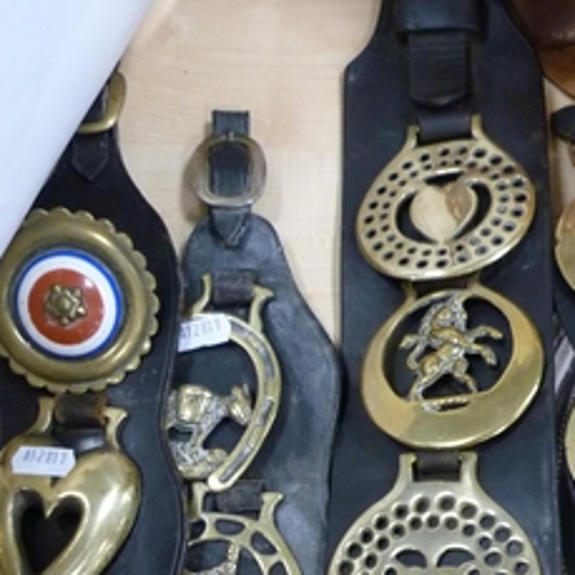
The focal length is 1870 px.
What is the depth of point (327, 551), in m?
0.668
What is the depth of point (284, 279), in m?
0.697
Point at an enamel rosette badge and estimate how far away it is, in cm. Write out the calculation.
Position in the image: (71, 302)
Edges: (51, 209), (94, 390)
Apparent size = √((94 − 51)² + (390 − 209)²) = 186 px
Actual size ≈ 6.8 cm
Distance = focal length × actual size ÷ apparent size = 1870 × 6.8 ÷ 186 = 68.4 cm
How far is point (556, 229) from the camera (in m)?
0.679
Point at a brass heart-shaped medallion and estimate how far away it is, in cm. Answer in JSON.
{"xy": [56, 495], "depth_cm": 67.4}
